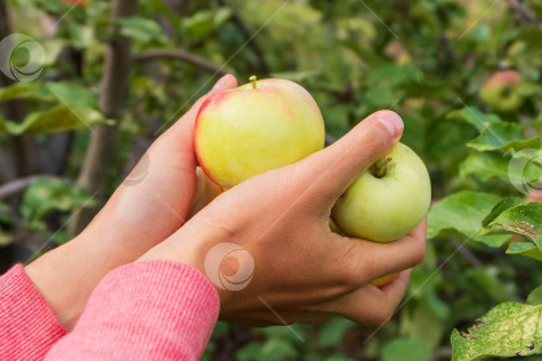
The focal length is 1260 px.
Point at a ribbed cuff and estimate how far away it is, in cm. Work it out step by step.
Position in the image: (150, 319)
Edge pixels: (71, 334), (219, 308)
Apparent size = sqrt((219 - 71)**2 + (334 - 308)**2) = 150 px
Actual size ~ 7.3 cm
Depth = focal length * actual size / apparent size = 1260 * 7.3 / 150 = 61.3 cm
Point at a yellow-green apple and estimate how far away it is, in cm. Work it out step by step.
Position in the image: (256, 129)
Edge pixels: (196, 150), (318, 108)
Apparent size = sqrt((318 - 196)**2 + (150 - 108)**2) = 129 px
Actual size ~ 7.7 cm
Depth = focal length * actual size / apparent size = 1260 * 7.7 / 129 = 75.2 cm
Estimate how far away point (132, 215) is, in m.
0.81
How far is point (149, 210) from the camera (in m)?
0.81
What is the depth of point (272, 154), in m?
0.74
